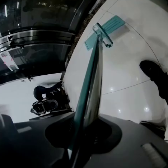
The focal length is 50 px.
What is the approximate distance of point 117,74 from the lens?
470 mm

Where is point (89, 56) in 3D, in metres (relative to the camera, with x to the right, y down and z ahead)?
(0.076, -0.381, 0.700)

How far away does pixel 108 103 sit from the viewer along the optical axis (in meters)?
0.602

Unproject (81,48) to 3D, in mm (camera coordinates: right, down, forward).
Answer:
(-48, -577, 803)

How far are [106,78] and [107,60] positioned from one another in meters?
0.185

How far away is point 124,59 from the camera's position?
39.0cm

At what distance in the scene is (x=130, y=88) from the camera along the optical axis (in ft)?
1.267

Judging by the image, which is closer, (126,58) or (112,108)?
(126,58)

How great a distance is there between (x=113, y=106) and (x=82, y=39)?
40.49 inches

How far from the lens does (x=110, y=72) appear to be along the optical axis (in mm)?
522

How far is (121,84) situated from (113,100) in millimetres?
197

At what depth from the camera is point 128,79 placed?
395mm

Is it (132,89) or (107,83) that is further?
(107,83)

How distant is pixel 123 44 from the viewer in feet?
1.163

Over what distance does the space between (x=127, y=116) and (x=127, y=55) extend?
0.575 metres

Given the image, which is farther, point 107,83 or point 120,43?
point 107,83

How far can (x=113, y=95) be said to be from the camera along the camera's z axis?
539mm

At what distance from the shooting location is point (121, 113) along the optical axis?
0.465 meters

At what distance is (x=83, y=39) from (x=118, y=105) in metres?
1.009

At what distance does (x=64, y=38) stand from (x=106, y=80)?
3.336ft

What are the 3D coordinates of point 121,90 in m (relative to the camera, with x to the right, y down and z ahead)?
(0.356, 0.057, 0.460)
